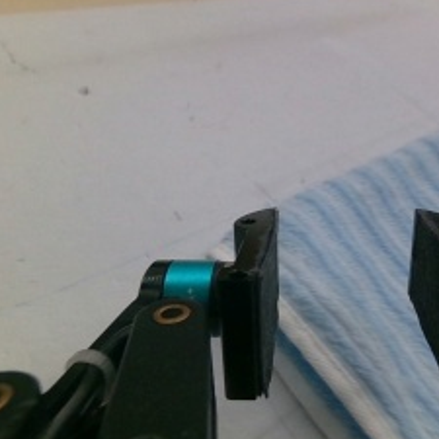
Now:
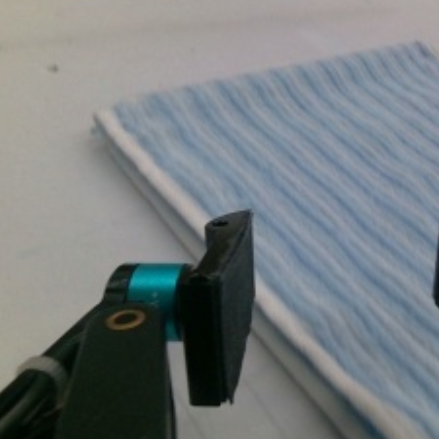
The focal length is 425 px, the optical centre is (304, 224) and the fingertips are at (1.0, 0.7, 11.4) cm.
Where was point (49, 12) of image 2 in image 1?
[79, 31]
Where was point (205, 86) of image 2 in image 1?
[234, 106]
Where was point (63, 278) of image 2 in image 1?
[101, 313]
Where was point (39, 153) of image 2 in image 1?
[74, 183]
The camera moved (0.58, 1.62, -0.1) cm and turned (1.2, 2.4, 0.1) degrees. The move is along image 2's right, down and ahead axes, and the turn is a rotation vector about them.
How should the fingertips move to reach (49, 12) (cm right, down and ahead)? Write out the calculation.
In image 1: (79, 31)
Lens distortion: small
With the camera's turn undone = (79, 31) rotated by (-1.2, -2.4, -0.1) degrees = (58, 38)
Parallax in y = 38 − 12 = 26 px
Pixels from centre = 38 − 224 = -186 px
Depth = (focal length × move down − pixels from centre × move ahead) ÷ parallax = (425 × 1.62 − (-186) × (-0.1)) ÷ 26 = (688.5 − 18.6) ÷ 26 = 669.9 ÷ 26 = 25.8 cm
Right of the camera ≈ -15.7 cm
Down from the camera ≈ -13.1 cm
From the fingertips = (right, down, depth) − fingertips = (-15.7, -13.1, 25.8) − (1.0, 0.7, 11.4) = (-16.7, -13.8, 14.4) cm
Would the fingertips close on that exact spot? no
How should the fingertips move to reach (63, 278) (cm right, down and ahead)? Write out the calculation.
In image 1: (101, 313)
Lens distortion: small
With the camera's turn undone = (101, 313) rotated by (-1.2, -2.4, -0.1) degrees = (78, 325)
Parallax in y = 325 − 278 = 47 px
Pixels from centre = 325 − 224 = 101 px
Depth = (focal length × move down − pixels from centre × move ahead) ÷ parallax = (425 × 1.62 − 101 × (-0.1)) ÷ 47 = (688.5 − (-10.1)) ÷ 47 = 698.6 ÷ 47 = 14.9 cm
Right of the camera = (x − centre x) × depth ÷ focal length = (63 − 304) × 14.9 ÷ 425 = -8.4 cm
Down from the camera = (y − centre y) × depth ÷ focal length = (278 − 224) × 14.9 ÷ 425 = 1.9 cm
From the fingertips = (right, down, depth) − fingertips = (-8.4, 1.9, 14.9) − (1.0, 0.7, 11.4) = (-9.4, 1.2, 3.5) cm
Would the fingertips close on that exact spot? no
